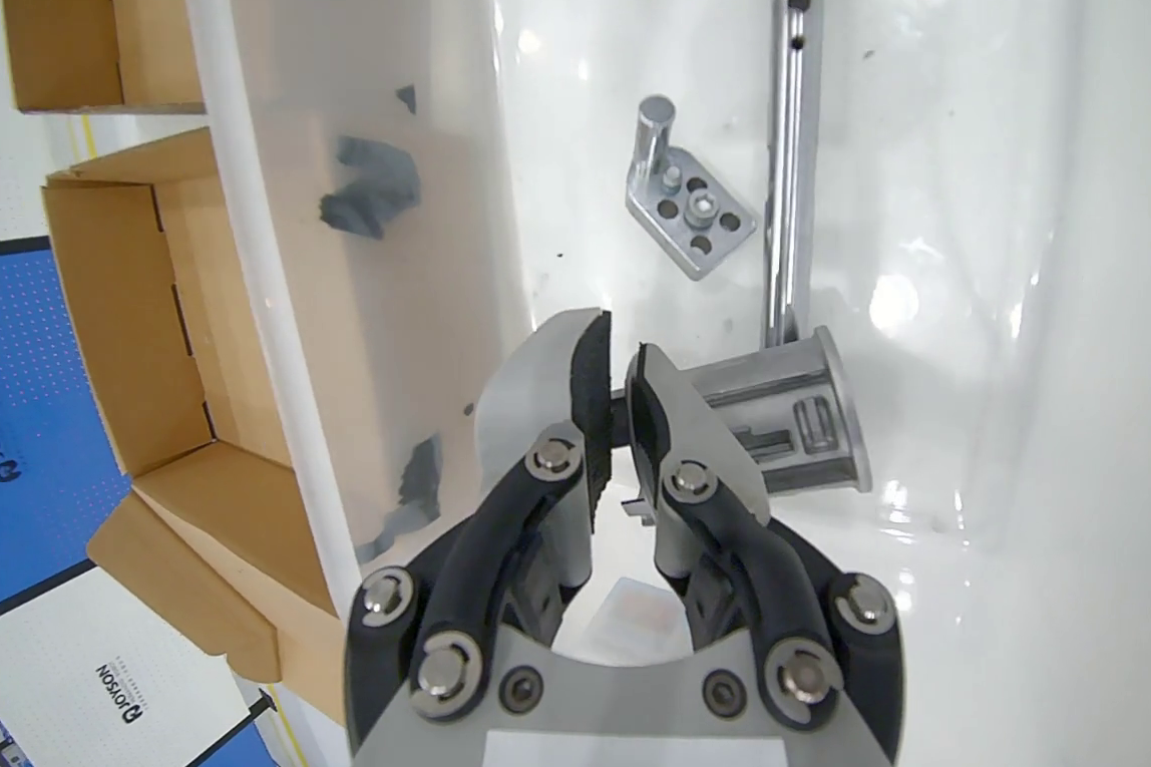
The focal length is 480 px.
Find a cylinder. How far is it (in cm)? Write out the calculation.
Location: (785, 416)
Endpoints: (758, 351), (802, 489)
Size in pixels = √((802 - 758)² + (489 - 351)²) = 145 px
Actual size ≈ 3.8 cm
Depth = focal length × actual size / size in pixels = 480 × 3.8 / 145 = 12.6 cm
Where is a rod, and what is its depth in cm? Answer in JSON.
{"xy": [789, 69], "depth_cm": 13.4}
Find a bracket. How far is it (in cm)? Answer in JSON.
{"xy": [685, 212], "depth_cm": 15.1}
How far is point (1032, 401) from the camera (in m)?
0.130
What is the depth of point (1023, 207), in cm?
12.0
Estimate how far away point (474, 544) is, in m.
0.076
